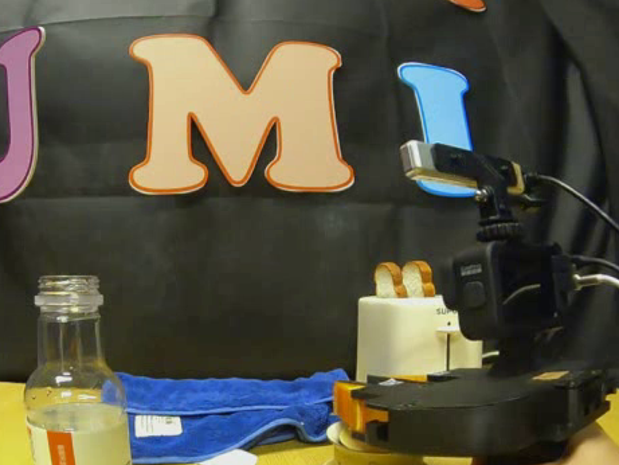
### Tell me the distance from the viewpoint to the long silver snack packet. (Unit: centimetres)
I can't spot any long silver snack packet.

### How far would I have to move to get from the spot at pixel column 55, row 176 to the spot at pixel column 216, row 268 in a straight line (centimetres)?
31.8 cm.

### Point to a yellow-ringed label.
I can't spot any yellow-ringed label.

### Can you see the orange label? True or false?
True.

